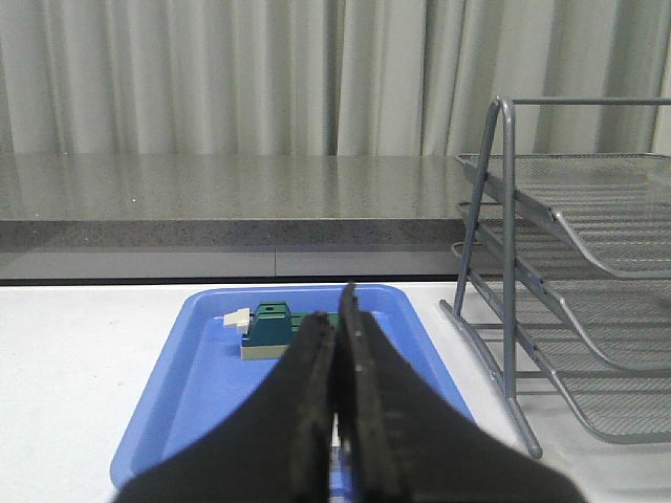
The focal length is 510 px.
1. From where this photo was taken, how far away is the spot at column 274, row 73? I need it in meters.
about 1.244 meters
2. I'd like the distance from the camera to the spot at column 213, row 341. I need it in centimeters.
about 56.6 centimeters
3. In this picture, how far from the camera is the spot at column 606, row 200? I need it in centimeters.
about 58.6 centimeters
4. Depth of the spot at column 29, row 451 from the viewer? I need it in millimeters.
about 405 millimeters
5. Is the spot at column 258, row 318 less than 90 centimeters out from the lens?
yes
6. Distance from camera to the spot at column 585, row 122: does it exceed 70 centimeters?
yes
